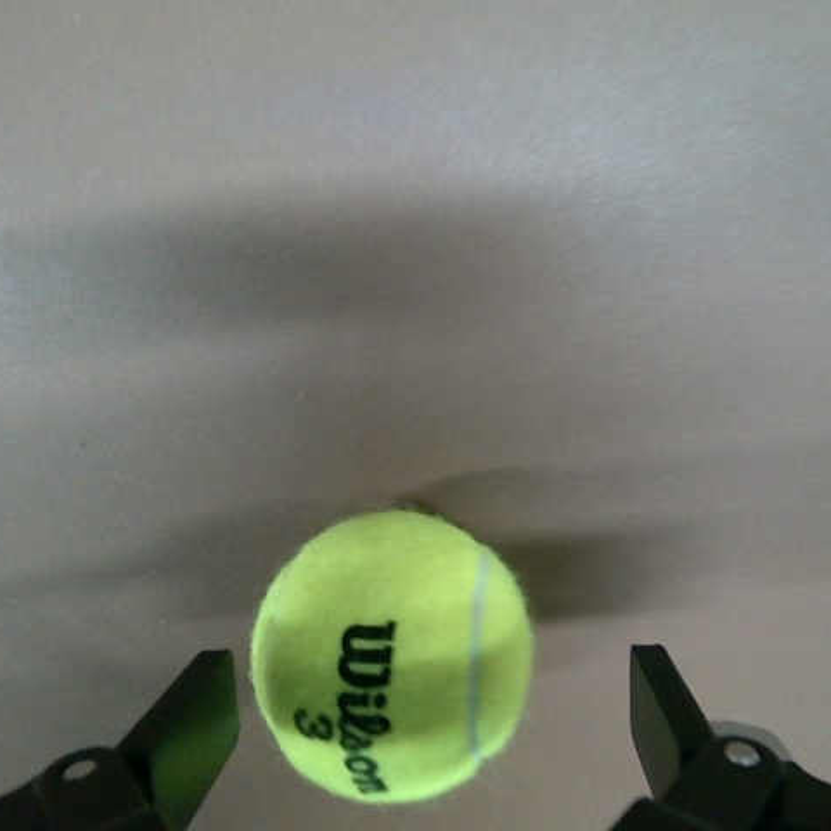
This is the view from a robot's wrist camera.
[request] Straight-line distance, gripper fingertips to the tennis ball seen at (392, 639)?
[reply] From the end effector fingertips to the tennis ball seen at (392, 639) it is 3.1 cm.
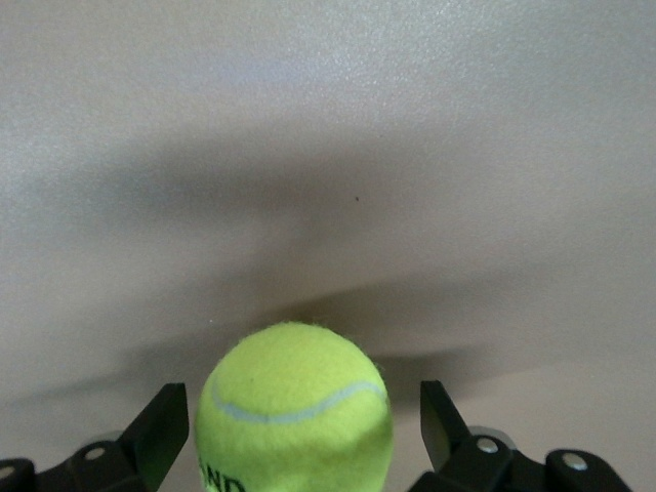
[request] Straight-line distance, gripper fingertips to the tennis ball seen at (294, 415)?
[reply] From the end effector fingertips to the tennis ball seen at (294, 415) it is 5.3 cm.
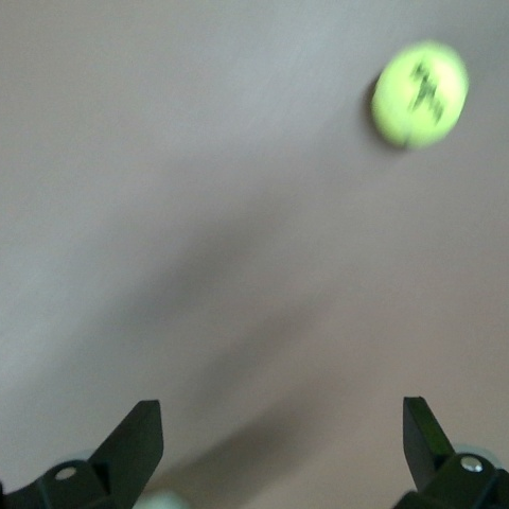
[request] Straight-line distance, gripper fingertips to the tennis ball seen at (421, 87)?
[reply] From the end effector fingertips to the tennis ball seen at (421, 87) it is 23.5 cm.
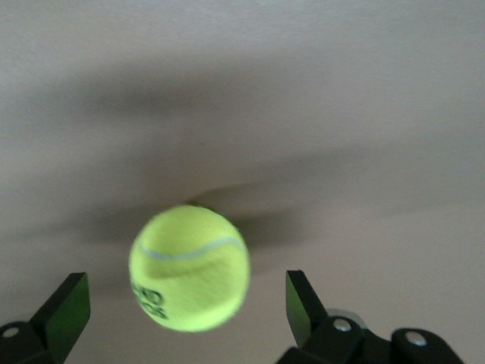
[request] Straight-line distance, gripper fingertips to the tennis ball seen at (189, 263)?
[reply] From the end effector fingertips to the tennis ball seen at (189, 263) it is 0.9 cm.
